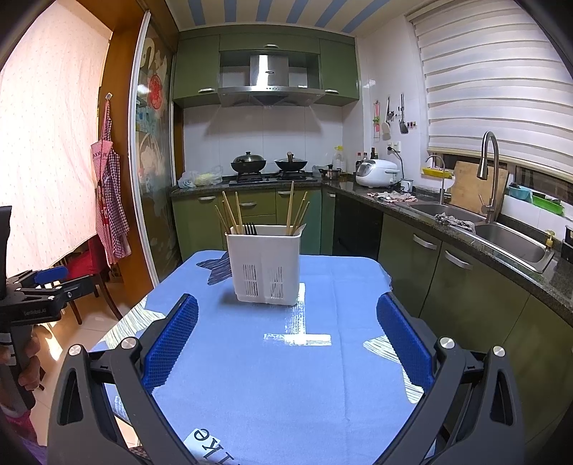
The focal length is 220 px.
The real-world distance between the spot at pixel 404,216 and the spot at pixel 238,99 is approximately 5.8 feet.
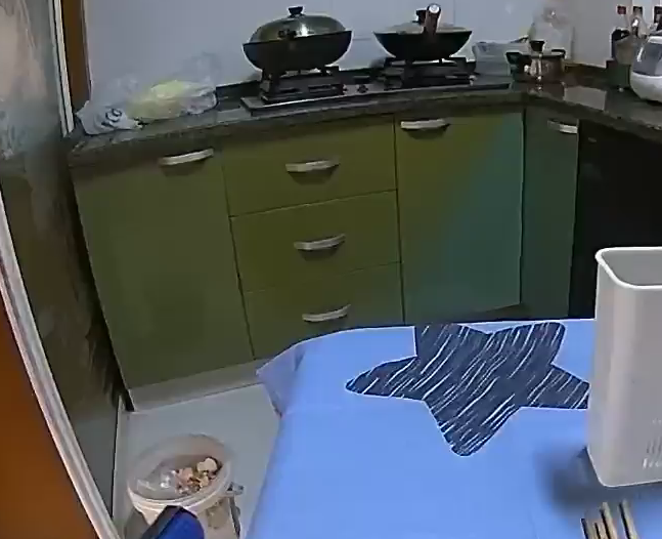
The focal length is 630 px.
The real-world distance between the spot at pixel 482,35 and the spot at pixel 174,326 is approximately 4.9 feet.
